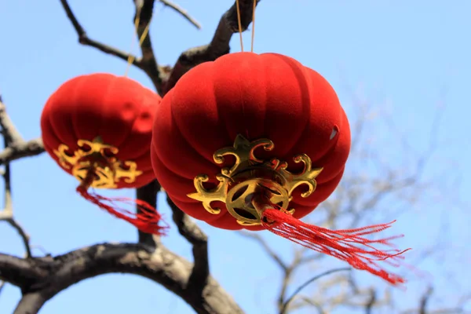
**Looking at the picture, what's the actual width of the large red lantern at [260, 151] (cm)?**
That'd be about 14.2 cm.

**What is the distance between the camera and the gold filigree ornament at [253, 181] (cm)?**
I'd estimate 64.0 cm.

**Give the true size of the gold filigree ornament at [253, 181] along its longest axis. I need it in cm.**
Roughly 10.6 cm.

